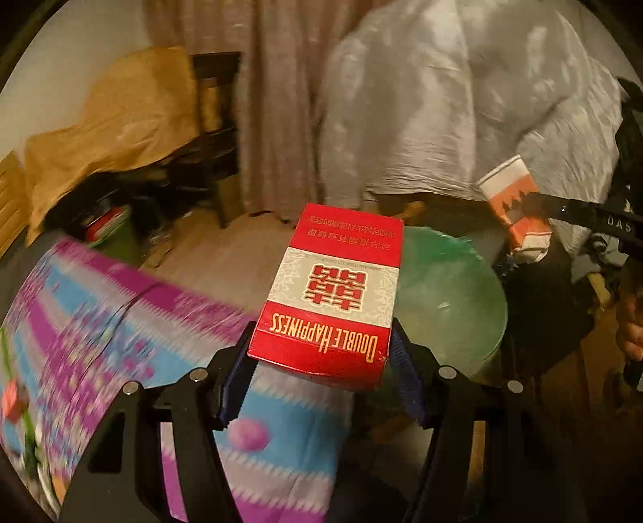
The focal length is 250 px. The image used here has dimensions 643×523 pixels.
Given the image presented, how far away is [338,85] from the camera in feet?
2.289

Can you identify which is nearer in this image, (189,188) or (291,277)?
(291,277)

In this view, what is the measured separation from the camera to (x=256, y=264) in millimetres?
1119

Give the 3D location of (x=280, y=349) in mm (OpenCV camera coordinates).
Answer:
(-16, 31, 86)

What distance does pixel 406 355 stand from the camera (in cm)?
7.9

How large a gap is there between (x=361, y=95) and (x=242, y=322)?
0.742 m

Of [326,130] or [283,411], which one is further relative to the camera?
[326,130]

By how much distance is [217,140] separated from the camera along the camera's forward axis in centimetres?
110.0

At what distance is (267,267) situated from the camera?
1.104 m

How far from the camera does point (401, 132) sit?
1.500 ft

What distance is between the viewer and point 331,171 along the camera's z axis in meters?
0.911

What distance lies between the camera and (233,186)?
4.139ft

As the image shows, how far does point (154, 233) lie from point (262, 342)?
1.476 metres

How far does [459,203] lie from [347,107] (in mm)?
487

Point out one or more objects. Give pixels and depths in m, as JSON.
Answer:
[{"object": "red cigarette box", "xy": [334, 298], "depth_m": 0.093}, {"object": "green bin", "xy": [454, 298], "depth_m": 0.383}]

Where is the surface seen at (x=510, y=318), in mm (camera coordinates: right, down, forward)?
(663, 189, 676)

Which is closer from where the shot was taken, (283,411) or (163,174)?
(283,411)

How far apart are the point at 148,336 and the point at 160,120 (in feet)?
4.012
